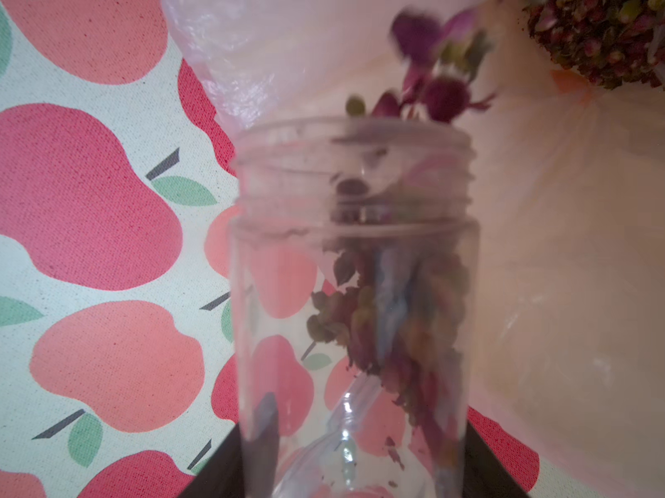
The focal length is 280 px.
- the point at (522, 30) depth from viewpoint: 20.7 centimetres
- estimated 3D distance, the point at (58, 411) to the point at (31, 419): 2.1 centimetres
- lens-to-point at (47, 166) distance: 29.0 centimetres
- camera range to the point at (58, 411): 34.2 centimetres
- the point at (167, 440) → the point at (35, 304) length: 23.0 centimetres
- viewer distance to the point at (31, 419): 33.2 centimetres
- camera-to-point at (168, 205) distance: 34.5 centimetres
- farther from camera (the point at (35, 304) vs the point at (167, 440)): the point at (167, 440)
